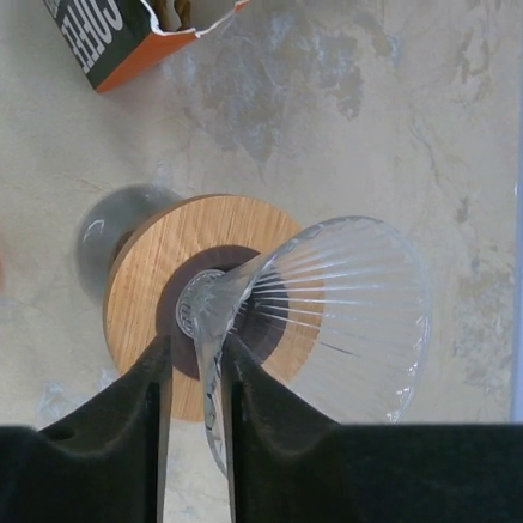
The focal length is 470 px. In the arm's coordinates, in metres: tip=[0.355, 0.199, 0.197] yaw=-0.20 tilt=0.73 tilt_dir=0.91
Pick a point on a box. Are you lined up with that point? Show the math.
Box: pixel (116, 38)
Where the gripper would land if lowered vertically: (158, 309)
Error right in the image ≈ -0.002 m
Error up in the image ≈ 0.109 m
Image right, in the arm's axes = (cos(yaw), sin(yaw)) = (cos(-0.20), sin(-0.20)) = (0.980, -0.199)
Image up, in the arm's axes = (-sin(yaw), cos(yaw)) = (0.199, 0.980)
Move = error right × image right + error up × image up = -0.002 × (0.980, -0.199) + 0.109 × (0.199, 0.980) = (0.020, 0.107) m
Target = tip + move = (0.355, 0.199) + (0.020, 0.107) = (0.375, 0.306) m
Length of the move = √(0.020² + 0.107²) = 0.109 m
Lined up (within 0.02 m)? 0.109 ≥ 0.02, so no
